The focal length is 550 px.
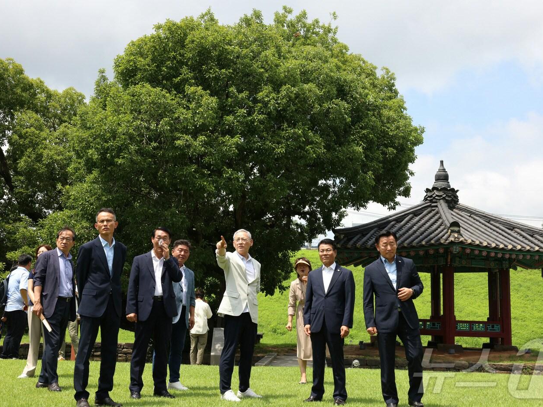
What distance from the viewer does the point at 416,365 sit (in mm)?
6119

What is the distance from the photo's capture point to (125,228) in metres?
16.7

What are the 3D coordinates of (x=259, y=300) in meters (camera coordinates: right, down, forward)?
(-0.86, 6.84, 38.74)

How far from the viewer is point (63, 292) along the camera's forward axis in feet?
23.9

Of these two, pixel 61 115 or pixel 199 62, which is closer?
pixel 199 62

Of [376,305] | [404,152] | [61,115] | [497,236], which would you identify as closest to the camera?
[376,305]

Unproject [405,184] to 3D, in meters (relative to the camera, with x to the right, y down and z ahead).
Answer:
(5.27, -0.74, 21.48)

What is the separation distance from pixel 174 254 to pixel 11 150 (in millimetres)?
19477

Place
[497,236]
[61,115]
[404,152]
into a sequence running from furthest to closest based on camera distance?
[61,115]
[404,152]
[497,236]

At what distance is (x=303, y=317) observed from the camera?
7.19 m

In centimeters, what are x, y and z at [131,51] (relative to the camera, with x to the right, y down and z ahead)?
(-454, -495, 1790)

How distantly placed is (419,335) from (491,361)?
8058 mm

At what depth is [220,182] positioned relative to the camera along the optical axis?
15.3 m

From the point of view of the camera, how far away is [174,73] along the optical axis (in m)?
17.2

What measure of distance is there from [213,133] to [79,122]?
5.19 meters

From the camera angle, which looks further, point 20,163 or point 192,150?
point 20,163

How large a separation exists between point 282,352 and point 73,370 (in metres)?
12.0

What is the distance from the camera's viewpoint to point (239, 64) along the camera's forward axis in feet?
55.3

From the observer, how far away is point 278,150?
15.6 meters

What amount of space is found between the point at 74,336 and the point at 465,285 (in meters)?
33.1

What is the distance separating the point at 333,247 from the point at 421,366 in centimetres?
183

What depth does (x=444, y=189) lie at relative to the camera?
16592mm

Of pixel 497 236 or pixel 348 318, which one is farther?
pixel 497 236
